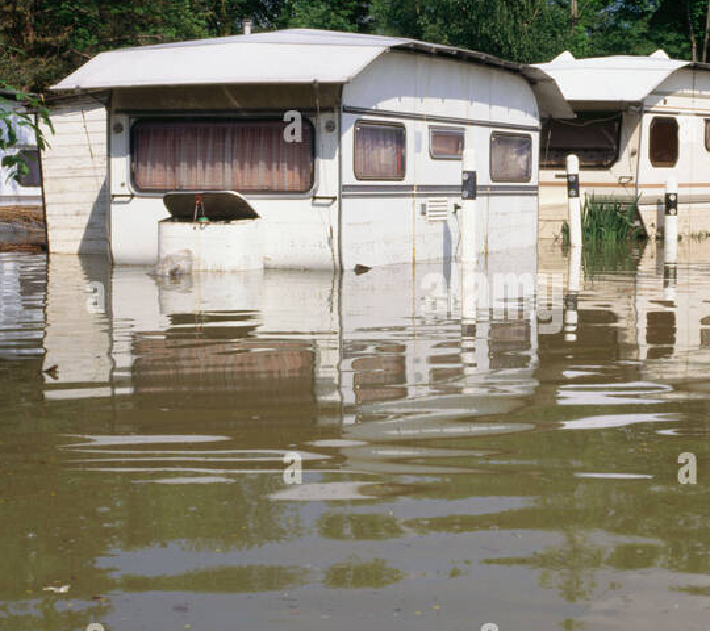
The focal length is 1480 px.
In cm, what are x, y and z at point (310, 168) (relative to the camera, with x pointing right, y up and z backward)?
(-52, 179, -1832)

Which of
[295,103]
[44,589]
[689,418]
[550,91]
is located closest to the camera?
[44,589]

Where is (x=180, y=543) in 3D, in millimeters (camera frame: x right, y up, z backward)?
(-744, -983, -6444)

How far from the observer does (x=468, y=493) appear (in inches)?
284

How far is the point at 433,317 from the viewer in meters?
14.7

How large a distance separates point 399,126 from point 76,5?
2121 cm

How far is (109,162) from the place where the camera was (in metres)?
19.5

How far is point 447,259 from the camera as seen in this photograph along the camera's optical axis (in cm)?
2133

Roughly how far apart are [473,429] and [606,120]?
2023 cm

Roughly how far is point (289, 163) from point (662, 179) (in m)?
11.7

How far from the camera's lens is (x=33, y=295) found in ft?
58.9

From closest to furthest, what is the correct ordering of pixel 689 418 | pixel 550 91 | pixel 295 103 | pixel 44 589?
1. pixel 44 589
2. pixel 689 418
3. pixel 295 103
4. pixel 550 91

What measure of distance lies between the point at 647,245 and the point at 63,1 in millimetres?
18694

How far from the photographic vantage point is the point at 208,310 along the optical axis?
15399 mm

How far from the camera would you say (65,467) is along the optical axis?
7.97m

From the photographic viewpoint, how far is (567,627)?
5.19m

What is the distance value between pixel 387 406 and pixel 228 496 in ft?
8.33

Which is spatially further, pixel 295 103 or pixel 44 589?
pixel 295 103

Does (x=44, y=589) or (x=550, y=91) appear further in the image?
(x=550, y=91)

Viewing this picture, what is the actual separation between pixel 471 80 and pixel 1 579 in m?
17.3

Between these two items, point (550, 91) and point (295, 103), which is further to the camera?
point (550, 91)

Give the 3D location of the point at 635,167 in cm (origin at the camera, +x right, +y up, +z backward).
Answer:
(530, 280, -2773)

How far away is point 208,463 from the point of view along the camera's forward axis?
8023 millimetres
